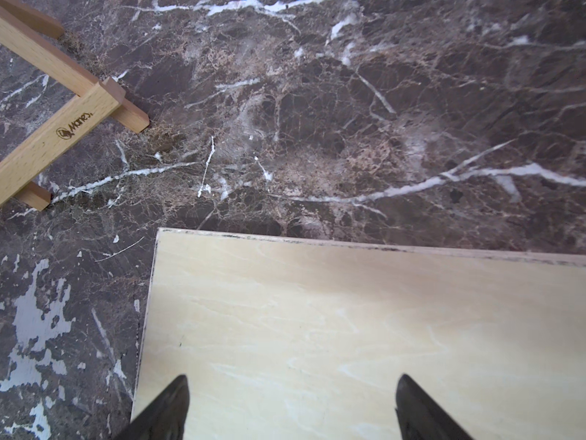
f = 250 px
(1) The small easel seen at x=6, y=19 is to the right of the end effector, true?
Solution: no
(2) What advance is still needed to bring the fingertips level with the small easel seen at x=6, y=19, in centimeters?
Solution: ~15cm
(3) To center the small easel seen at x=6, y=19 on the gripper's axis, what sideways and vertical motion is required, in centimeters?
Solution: 20cm left, 13cm up
